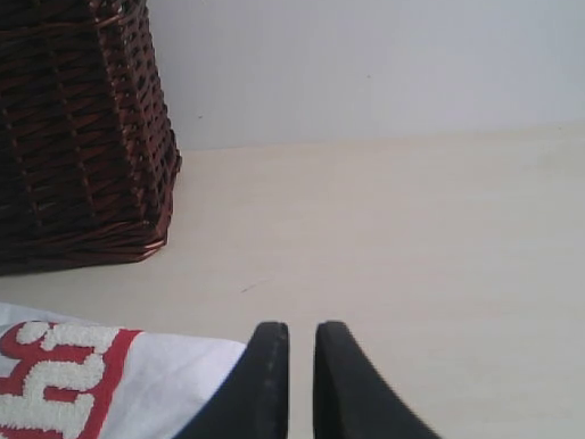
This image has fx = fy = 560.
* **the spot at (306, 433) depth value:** 0.334 m
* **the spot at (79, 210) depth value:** 0.483 m
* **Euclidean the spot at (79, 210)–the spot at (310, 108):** 0.315 m
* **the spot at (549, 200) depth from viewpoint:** 0.543 m
